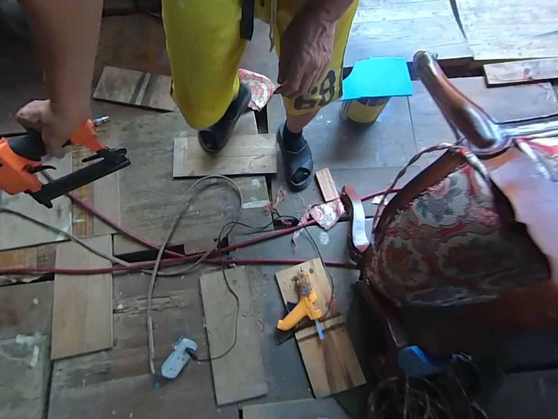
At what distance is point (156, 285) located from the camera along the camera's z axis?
96.5 centimetres

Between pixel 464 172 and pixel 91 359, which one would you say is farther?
pixel 91 359

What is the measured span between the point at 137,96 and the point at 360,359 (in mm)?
1347

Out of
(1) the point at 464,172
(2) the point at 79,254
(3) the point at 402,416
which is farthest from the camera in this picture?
(2) the point at 79,254

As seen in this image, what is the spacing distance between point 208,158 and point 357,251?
2.196ft

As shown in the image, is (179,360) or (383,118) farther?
(383,118)

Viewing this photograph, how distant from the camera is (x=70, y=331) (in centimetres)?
92.8

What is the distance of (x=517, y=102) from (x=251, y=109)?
45.96 inches

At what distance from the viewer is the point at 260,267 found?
97.3 cm

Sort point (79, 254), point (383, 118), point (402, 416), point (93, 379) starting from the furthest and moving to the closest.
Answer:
point (383, 118)
point (79, 254)
point (93, 379)
point (402, 416)

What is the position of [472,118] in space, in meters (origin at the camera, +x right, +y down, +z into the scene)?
(0.365, -0.172, 0.501)

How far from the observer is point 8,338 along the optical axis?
93.7 centimetres

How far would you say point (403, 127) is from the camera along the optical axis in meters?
1.13

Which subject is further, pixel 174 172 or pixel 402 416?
pixel 174 172

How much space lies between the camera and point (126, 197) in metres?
1.04

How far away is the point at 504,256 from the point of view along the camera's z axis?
441mm

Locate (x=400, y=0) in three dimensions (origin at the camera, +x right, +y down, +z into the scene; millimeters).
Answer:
(598, -1028, 1303)

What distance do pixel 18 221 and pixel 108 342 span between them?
1.984ft

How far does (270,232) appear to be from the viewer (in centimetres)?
101.3

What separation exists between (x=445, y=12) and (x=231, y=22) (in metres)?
1.34

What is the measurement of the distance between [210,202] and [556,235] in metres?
0.93

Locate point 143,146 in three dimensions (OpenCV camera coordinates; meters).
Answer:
(-0.554, -0.259, 1.085)

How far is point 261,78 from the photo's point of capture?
114.5 cm
